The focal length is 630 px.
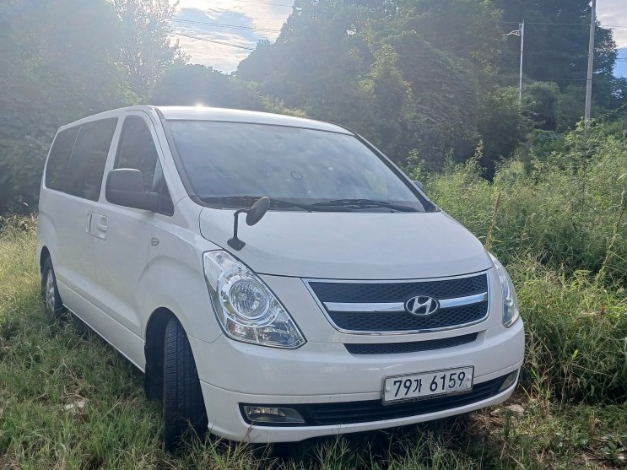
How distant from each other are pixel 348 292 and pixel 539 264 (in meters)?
2.96

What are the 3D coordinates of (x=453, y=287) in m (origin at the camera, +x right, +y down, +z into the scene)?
(0.62, 0.23, 2.79)

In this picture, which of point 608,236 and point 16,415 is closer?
point 16,415

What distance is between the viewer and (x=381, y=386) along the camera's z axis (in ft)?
8.14

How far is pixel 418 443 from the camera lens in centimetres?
286

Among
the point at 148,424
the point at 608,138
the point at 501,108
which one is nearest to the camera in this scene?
the point at 148,424

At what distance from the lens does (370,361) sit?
2473 mm

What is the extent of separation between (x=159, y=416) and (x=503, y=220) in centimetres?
423

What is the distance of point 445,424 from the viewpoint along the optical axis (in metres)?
3.27

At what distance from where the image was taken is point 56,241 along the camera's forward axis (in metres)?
4.86

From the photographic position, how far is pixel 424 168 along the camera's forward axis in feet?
66.6

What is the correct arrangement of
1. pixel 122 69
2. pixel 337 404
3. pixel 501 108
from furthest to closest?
pixel 501 108 → pixel 122 69 → pixel 337 404

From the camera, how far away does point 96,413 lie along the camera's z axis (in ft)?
10.3

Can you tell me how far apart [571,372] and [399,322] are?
67.7 inches

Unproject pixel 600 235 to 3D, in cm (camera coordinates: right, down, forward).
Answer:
(246, 1, 543)

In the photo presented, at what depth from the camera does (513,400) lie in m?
3.76

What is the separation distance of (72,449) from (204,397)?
2.42ft

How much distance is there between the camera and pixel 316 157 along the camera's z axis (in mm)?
3800

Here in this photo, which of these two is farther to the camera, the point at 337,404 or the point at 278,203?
the point at 278,203

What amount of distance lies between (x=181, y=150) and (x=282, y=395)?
5.09ft

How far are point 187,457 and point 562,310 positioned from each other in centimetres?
270

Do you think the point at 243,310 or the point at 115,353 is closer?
the point at 243,310

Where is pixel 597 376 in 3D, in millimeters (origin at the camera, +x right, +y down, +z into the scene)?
(1709, 856, 3776)
